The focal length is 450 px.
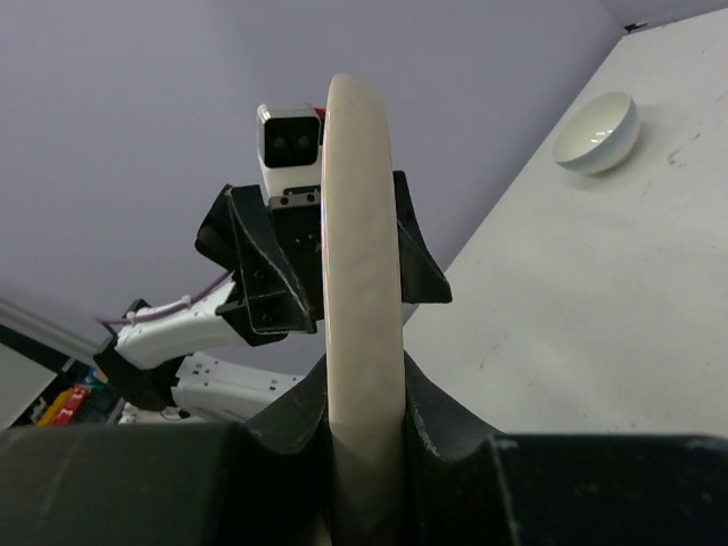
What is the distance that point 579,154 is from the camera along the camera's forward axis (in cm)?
63.8

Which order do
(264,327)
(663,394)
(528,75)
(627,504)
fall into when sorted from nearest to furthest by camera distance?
(627,504), (264,327), (663,394), (528,75)

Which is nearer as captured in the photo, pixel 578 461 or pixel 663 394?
pixel 578 461

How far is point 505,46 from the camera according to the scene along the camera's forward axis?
0.781 m

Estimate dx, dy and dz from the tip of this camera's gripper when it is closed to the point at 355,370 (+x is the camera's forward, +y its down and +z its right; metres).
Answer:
(-0.062, 0.000, -0.002)

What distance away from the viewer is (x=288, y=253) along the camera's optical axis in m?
0.325

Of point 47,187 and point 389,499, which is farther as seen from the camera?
point 47,187

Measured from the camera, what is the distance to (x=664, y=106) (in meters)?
0.590

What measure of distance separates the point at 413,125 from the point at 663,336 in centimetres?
53.8

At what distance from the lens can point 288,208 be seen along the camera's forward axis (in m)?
0.327

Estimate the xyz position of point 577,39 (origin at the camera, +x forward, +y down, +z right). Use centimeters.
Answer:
(80.3, -43.7, 37.0)

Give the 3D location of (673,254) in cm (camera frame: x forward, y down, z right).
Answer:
(45.6, -2.7, 31.0)

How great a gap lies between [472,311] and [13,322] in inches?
30.69

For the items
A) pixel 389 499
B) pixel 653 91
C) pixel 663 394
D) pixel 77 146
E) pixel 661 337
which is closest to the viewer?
pixel 389 499

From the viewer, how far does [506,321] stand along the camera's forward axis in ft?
2.037

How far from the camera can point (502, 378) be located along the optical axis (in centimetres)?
56.9

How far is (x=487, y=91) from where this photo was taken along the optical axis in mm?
800

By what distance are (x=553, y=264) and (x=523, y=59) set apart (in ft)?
1.380

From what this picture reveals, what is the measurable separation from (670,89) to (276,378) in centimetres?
66.4

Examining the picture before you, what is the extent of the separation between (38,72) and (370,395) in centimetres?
82.7

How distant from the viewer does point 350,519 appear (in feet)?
0.280

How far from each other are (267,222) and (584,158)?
18.22 inches

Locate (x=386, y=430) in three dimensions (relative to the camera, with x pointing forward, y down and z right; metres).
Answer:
(0.087, 0.029, 0.002)

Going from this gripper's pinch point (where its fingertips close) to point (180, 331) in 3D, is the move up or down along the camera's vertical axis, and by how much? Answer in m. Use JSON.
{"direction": "down", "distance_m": 0.040}

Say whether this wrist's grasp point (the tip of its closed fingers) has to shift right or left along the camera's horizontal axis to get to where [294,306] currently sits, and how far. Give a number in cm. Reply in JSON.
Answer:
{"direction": "left", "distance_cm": 4.4}

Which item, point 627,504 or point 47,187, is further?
point 47,187

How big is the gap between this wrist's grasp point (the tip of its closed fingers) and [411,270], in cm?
14.8
